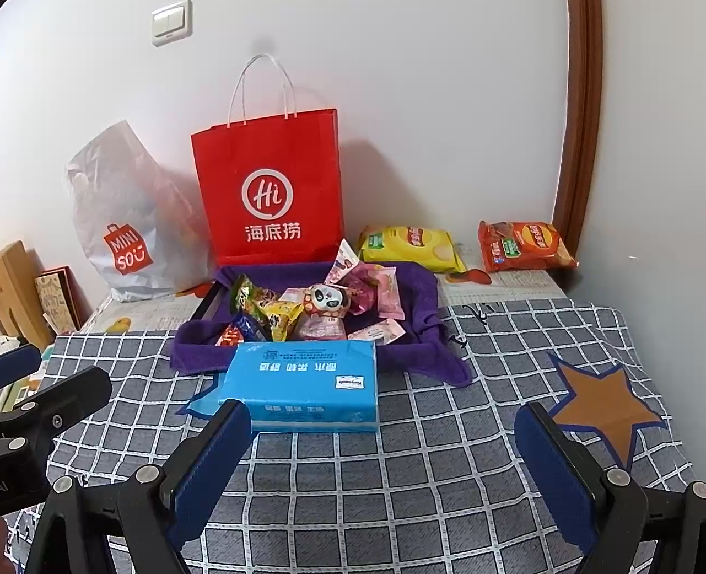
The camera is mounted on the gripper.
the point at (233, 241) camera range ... 555 millimeters
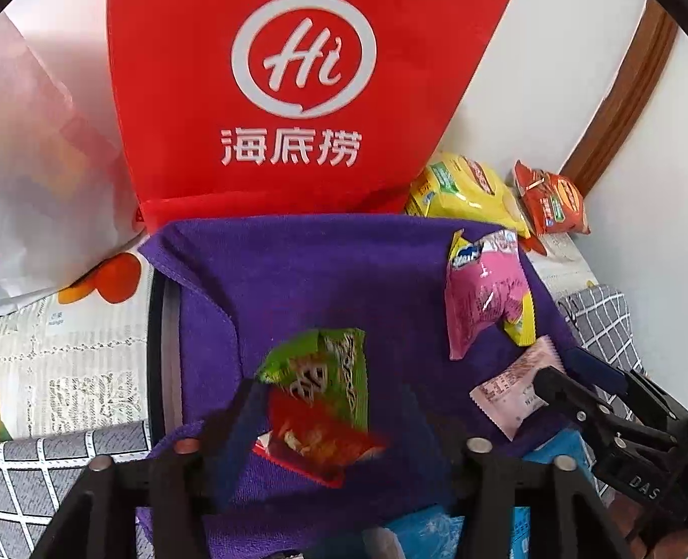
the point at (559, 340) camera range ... 231 millimeters
